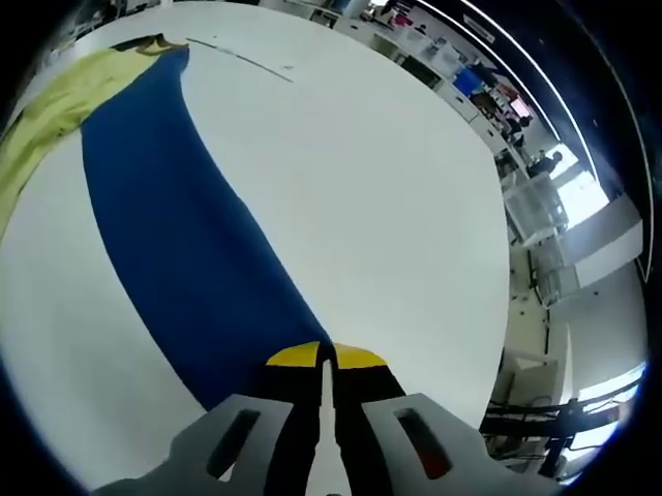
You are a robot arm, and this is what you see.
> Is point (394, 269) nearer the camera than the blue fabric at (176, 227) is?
No.
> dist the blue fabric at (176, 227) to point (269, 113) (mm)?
149 millimeters.
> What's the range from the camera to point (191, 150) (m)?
0.131 meters.
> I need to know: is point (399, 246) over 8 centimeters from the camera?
Yes.
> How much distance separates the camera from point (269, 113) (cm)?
18.6 centimeters.
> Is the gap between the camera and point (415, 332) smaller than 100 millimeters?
No.
